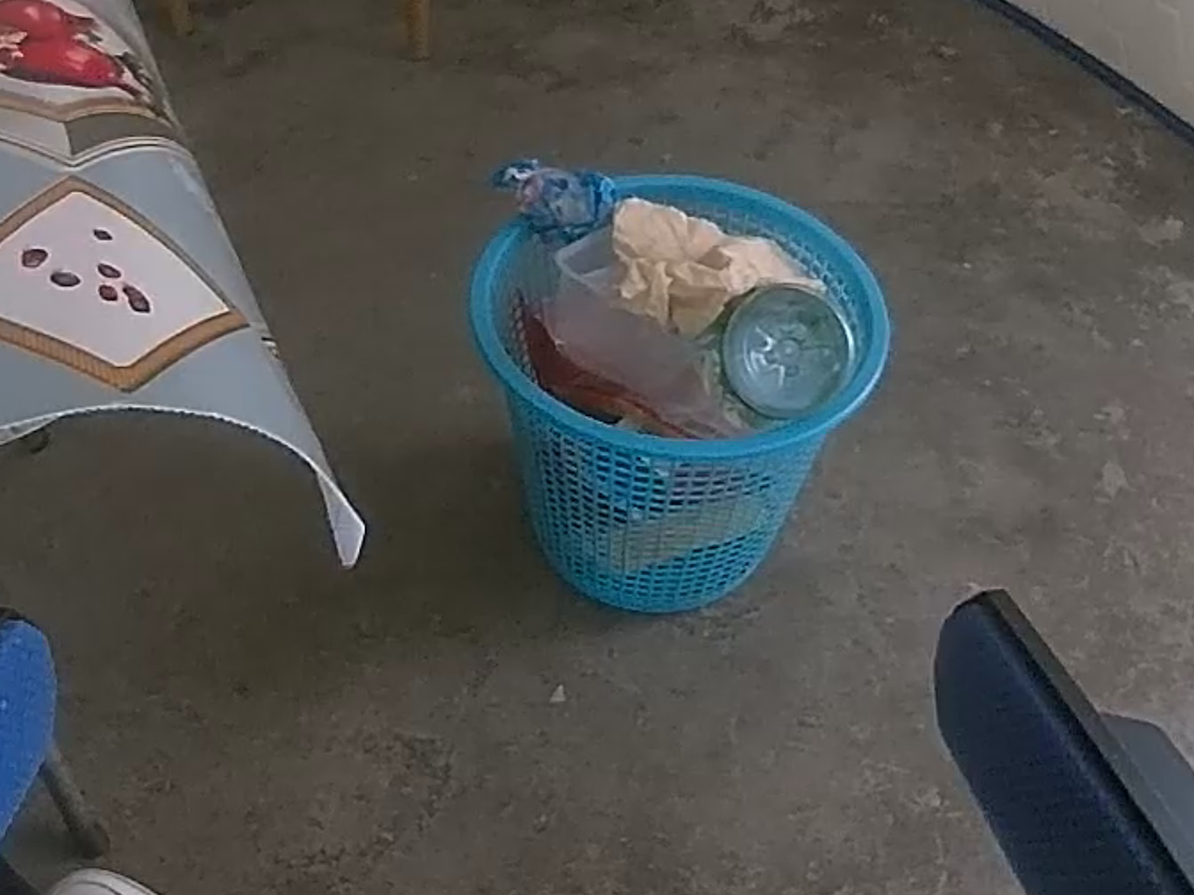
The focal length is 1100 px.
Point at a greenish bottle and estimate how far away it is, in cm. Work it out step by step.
Location: (789, 351)
Edge pixels: (732, 302), (833, 403)
Size in the image = sqrt((833 - 732)**2 + (403 - 302)**2) = 143 px
Actual size ~ 7.7 cm
Distance from the camera = focal length * actual size / size in the image = 1100 * 7.7 / 143 = 59.2 cm
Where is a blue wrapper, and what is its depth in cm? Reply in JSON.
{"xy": [554, 194], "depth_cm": 69.1}
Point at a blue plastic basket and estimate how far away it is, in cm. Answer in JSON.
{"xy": [678, 493], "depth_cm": 61.1}
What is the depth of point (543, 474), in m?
0.67
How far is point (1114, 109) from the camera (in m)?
1.22
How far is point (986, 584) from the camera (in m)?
0.72
